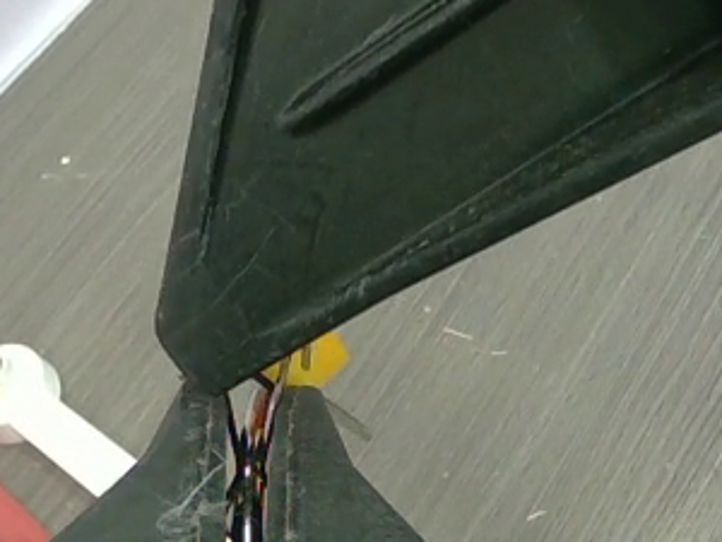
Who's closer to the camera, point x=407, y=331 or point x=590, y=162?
Point x=590, y=162.

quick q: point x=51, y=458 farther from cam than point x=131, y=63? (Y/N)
N.

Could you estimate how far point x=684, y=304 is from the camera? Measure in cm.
53.8 cm.

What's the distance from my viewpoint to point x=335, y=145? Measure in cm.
11.0 cm.

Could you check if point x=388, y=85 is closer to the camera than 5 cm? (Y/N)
N.

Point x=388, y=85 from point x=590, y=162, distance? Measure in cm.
2.3 cm.

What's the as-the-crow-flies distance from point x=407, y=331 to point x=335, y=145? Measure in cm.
45.1 cm.

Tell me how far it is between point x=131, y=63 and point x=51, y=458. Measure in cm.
33.9 cm.

